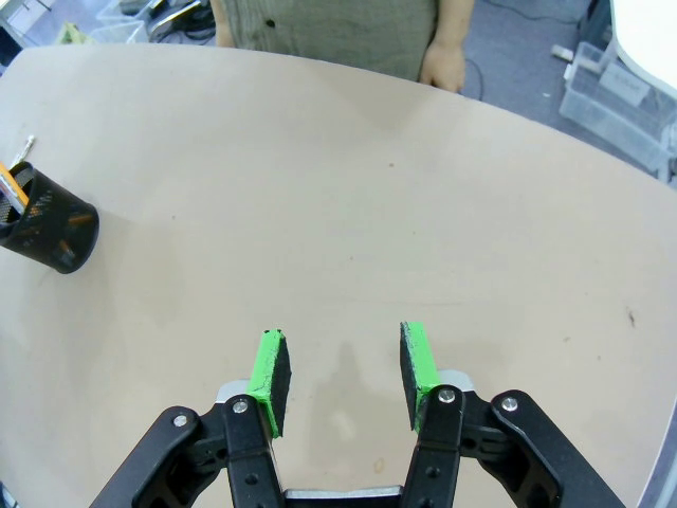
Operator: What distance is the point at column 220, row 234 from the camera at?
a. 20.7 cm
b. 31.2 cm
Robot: b
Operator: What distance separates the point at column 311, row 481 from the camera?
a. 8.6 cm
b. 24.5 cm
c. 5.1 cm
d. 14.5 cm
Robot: b
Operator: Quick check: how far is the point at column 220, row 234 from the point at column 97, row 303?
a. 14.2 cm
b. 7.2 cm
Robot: a
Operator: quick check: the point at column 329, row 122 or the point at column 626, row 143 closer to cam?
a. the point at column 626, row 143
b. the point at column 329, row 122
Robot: b
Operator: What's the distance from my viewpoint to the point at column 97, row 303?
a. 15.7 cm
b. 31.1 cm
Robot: b
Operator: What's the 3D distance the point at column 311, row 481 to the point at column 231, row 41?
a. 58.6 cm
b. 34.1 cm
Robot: a
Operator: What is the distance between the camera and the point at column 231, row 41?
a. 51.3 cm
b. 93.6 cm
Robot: a
